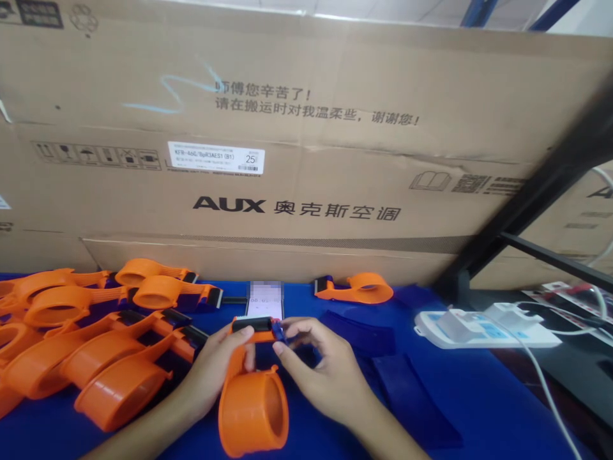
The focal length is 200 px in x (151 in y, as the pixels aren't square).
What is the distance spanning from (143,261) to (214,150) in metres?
0.37

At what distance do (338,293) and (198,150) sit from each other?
453 millimetres

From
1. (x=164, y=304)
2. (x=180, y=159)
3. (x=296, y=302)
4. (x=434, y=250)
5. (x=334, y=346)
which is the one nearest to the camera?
(x=334, y=346)

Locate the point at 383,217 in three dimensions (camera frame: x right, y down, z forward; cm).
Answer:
(14.5, -3.4, 42.3)

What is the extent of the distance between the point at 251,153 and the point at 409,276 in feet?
1.74

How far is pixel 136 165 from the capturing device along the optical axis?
0.28 metres

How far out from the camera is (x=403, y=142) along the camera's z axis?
13.08 inches

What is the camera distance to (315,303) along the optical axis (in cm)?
45.9

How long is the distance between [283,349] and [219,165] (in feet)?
1.17

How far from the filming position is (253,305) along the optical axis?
424mm

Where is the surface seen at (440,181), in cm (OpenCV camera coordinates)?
(22.5, -11.0, 38.7)

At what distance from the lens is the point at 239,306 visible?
1.368 ft

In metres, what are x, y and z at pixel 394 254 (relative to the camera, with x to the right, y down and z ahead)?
(0.194, 0.072, 0.504)

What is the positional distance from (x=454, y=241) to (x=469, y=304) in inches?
8.34

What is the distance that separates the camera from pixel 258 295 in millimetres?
451

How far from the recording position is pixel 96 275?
0.40 m

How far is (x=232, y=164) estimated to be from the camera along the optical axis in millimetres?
307

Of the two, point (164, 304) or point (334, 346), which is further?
point (164, 304)

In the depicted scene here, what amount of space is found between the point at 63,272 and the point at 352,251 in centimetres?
63.1

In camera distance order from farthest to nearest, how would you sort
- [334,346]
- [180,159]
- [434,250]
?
[434,250], [180,159], [334,346]

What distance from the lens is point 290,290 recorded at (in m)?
0.48

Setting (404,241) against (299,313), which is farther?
(404,241)
